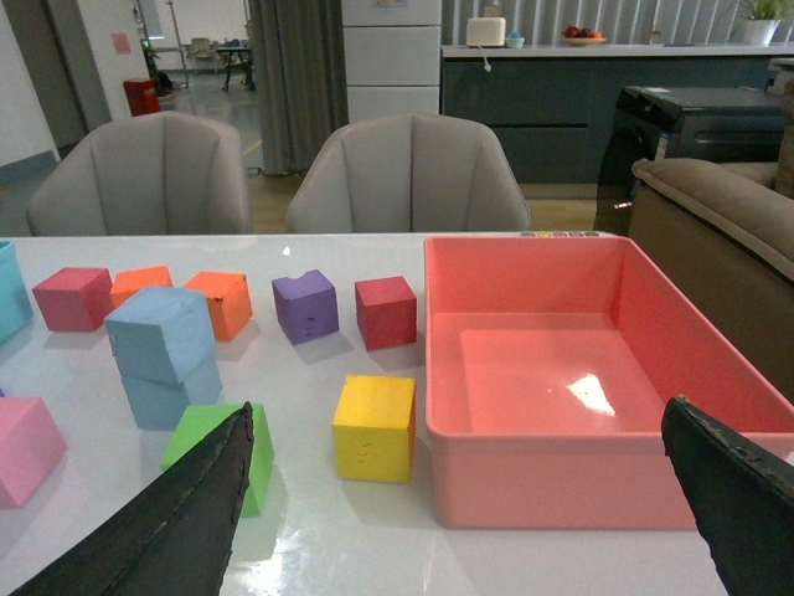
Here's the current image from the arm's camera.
### How far are the tips of the gripper jaws from the yellow cube seen at (374, 426) (cm)? Round it. Don't use digits.
Twenty-nine centimetres

